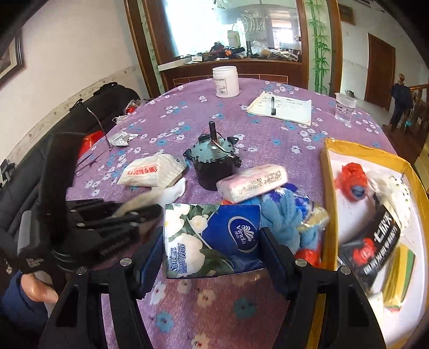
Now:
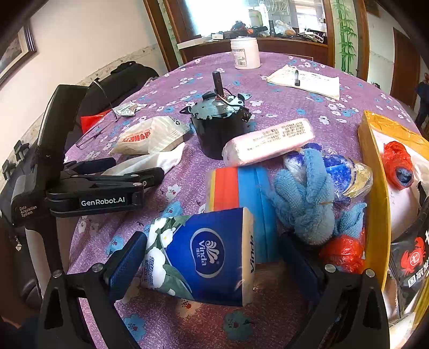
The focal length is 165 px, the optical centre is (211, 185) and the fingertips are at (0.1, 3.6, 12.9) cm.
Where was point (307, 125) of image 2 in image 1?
[283, 172]
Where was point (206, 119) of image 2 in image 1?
[205, 162]
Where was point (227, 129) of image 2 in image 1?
[221, 169]
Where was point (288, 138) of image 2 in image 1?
[269, 184]
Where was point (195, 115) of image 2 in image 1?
[196, 158]
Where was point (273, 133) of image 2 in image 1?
[258, 181]
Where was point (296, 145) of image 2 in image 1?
[275, 187]
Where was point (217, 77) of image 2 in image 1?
[212, 126]
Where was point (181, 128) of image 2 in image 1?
[181, 164]
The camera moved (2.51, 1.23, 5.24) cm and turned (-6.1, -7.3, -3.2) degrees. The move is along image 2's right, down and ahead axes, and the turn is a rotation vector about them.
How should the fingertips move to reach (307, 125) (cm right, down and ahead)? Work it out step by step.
In image 1: (283, 172)
Lens distortion: too large to triangulate
Estimated depth: about 12.1 cm
Right of the camera: about 8.4 cm
Down from the camera: about -5.3 cm
From the fingertips = (right, down, depth) - fingertips = (8.4, -5.3, 12.1) - (0.1, 3.6, 12.9) = (8.3, -8.9, -0.8) cm
Is that point where the fingertips would close? no
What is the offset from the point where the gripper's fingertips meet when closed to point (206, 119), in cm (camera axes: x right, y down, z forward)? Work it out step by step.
In image 1: (205, 162)
Lens distortion: too large to triangulate
Estimated depth: about 14.5 cm
Right of the camera: about -0.5 cm
Down from the camera: about -6.2 cm
From the fingertips = (right, down, depth) - fingertips = (-0.5, -6.2, 14.5) - (0.1, 3.6, 12.9) = (-0.6, -9.8, 1.6) cm
Is that point where the fingertips would close? no
